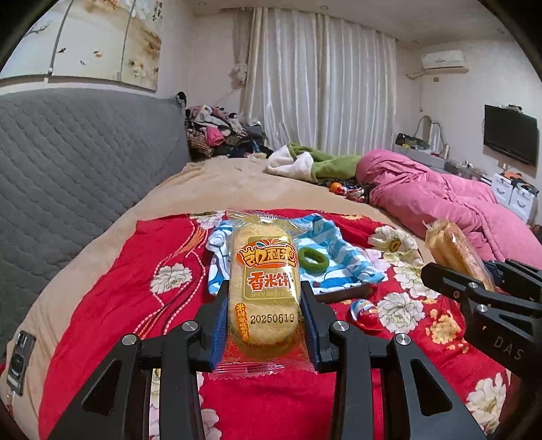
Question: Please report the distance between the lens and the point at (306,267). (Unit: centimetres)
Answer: 45.1

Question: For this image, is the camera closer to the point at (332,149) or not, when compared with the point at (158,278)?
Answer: no

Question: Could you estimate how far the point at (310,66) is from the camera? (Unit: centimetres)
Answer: 202.9

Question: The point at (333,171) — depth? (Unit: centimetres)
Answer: 101.3

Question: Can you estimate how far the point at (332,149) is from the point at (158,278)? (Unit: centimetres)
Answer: 278.5

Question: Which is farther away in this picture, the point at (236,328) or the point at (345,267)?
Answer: point at (345,267)

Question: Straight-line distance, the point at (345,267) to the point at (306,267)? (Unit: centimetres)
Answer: 9.3

